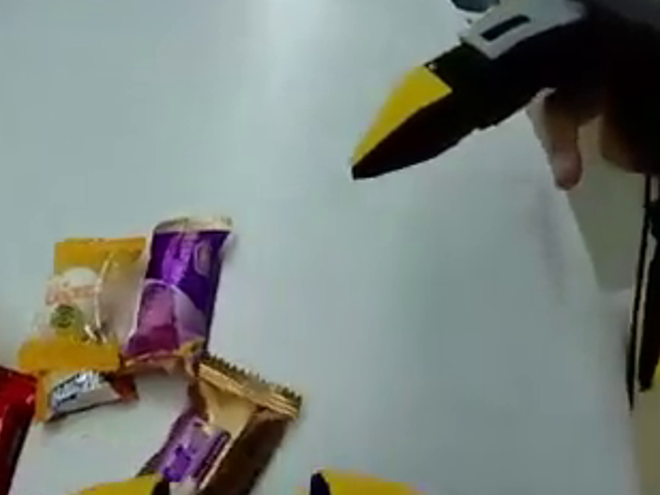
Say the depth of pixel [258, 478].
140 millimetres
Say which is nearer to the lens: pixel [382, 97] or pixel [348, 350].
pixel [348, 350]
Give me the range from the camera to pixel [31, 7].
564 millimetres
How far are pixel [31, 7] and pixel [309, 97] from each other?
619 millimetres
